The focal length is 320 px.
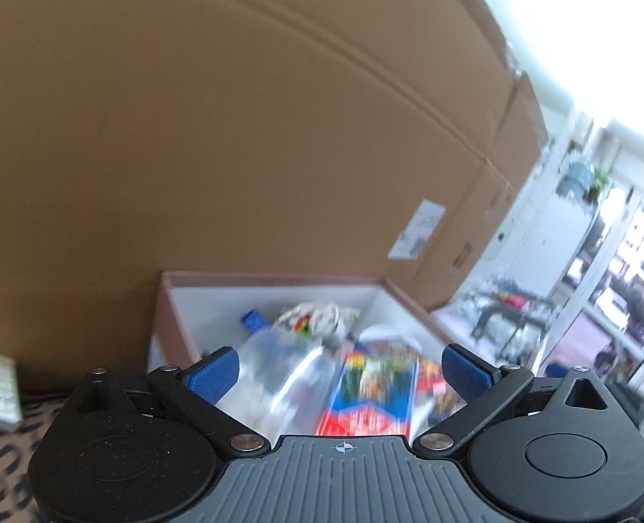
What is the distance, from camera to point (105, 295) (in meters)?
0.210

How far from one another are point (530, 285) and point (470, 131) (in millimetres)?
993

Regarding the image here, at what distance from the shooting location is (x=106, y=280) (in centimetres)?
20.5

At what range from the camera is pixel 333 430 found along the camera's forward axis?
0.616ft

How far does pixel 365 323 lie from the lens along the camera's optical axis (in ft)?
1.483

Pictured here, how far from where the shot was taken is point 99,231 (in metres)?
0.183

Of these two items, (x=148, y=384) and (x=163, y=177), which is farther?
(x=163, y=177)

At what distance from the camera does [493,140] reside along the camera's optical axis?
414mm

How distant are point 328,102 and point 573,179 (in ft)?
4.432

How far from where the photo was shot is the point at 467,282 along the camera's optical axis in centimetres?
84.8

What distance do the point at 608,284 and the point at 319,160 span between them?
8.116ft

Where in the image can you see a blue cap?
[255, 321]

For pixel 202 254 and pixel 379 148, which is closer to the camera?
pixel 202 254

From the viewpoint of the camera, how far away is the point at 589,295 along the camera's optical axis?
166.9 cm

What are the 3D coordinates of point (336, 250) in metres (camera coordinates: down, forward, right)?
(-0.012, 0.350, 0.015)

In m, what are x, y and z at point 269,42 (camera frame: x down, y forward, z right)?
(-0.145, 0.176, -0.037)

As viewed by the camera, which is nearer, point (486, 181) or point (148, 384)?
point (148, 384)

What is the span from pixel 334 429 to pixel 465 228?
0.458 m
